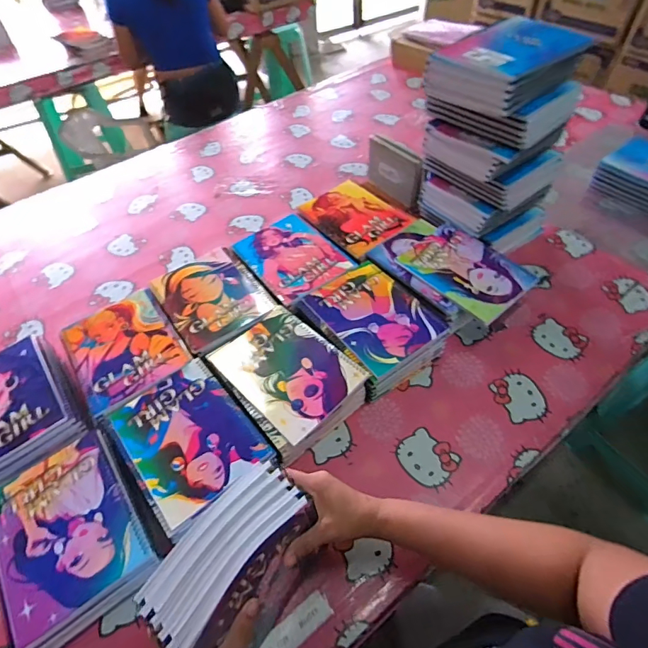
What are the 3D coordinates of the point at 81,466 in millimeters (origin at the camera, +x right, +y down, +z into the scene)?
(-321, 188, 557)

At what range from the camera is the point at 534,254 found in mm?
867

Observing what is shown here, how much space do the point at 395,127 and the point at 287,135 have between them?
30.9cm

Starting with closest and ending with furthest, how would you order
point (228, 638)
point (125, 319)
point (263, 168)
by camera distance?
point (228, 638), point (125, 319), point (263, 168)

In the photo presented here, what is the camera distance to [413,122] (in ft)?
3.874

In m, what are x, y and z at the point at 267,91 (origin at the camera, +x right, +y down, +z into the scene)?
(-0.341, -1.394, 2.510)

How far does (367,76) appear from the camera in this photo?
1391 millimetres

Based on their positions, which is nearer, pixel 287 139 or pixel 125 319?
pixel 125 319

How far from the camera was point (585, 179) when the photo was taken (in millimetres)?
983

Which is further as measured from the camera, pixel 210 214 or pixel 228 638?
pixel 210 214

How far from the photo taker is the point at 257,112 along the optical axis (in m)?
1.335

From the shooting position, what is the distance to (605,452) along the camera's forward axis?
1.254m

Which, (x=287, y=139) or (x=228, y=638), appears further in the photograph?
(x=287, y=139)

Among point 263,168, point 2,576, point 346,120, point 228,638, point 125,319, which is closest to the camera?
point 228,638

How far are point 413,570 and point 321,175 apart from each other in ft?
2.874

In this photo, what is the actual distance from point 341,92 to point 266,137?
344 millimetres

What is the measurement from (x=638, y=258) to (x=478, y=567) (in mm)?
802

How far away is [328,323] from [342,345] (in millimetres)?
51

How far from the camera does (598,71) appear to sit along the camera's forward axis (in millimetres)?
1889

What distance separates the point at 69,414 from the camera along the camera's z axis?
0.613m

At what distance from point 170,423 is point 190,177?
75.0cm

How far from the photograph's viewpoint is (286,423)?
57.3 cm

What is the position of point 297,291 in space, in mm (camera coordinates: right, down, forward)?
(-46, -57, 726)
